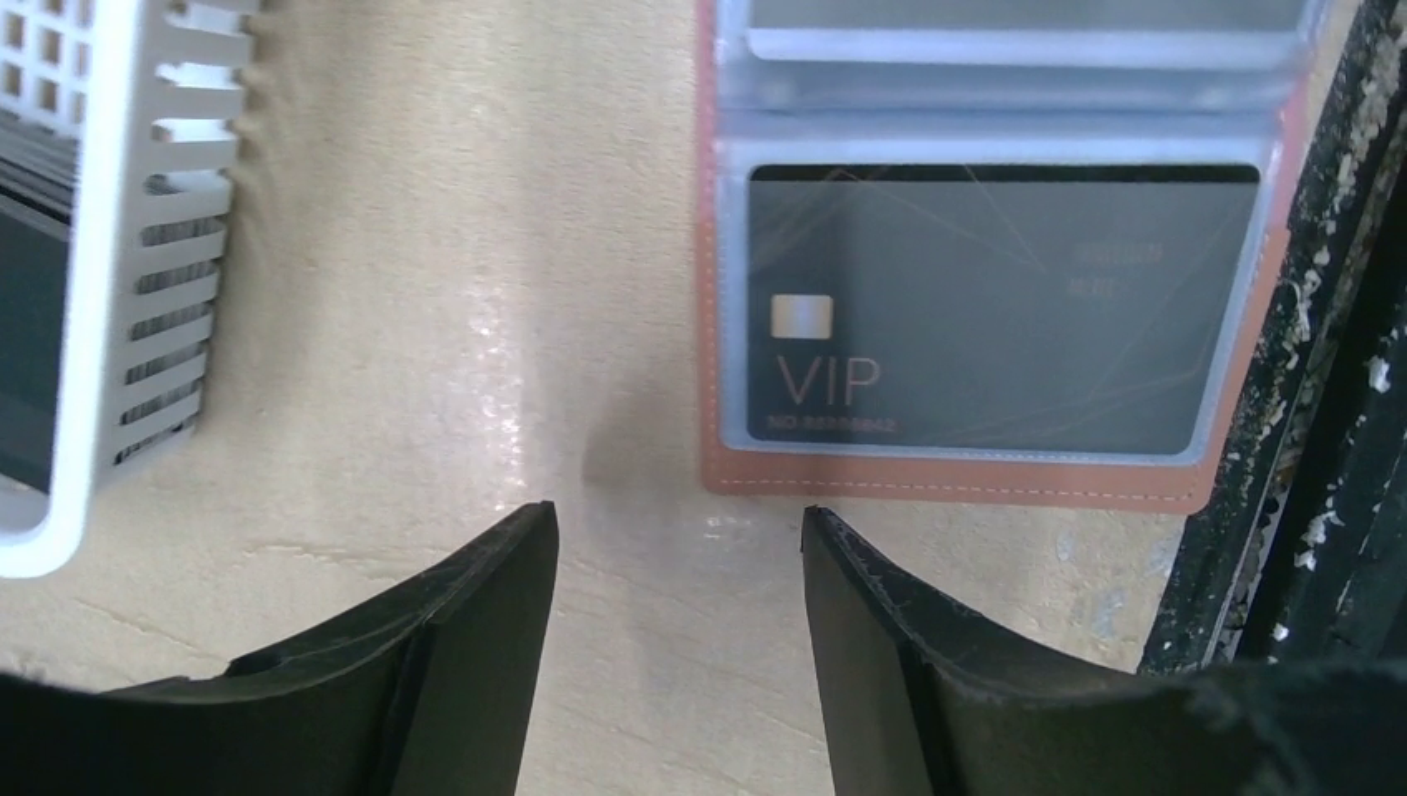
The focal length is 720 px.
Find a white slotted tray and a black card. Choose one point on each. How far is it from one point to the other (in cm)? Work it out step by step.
White slotted tray: at (120, 67), depth ~ 10.1 cm
Black card: at (989, 299), depth ~ 12.8 cm
Gap across the image ~ 13.8 cm
Depth gap = 12.8 - 10.1 = 2.7 cm
Distance = sqrt(gap across the image**2 + depth gap**2) = sqrt(13.8**2 + 2.7**2) = 14.1 cm
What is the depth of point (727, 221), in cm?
13.1
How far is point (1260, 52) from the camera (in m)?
0.110
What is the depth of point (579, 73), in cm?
13.4
